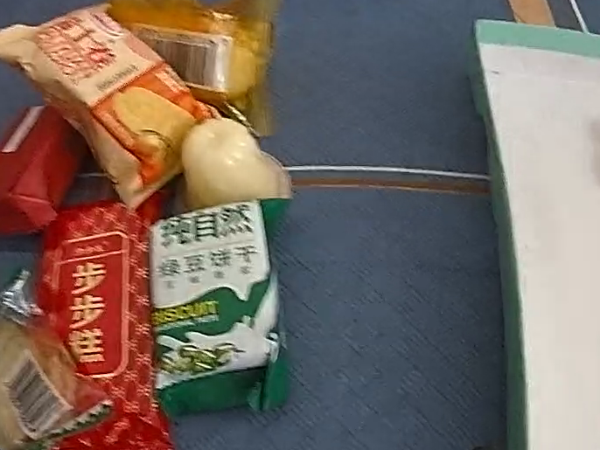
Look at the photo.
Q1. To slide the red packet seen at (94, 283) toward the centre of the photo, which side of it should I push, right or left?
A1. Left

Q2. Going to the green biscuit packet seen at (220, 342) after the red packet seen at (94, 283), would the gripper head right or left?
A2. Right

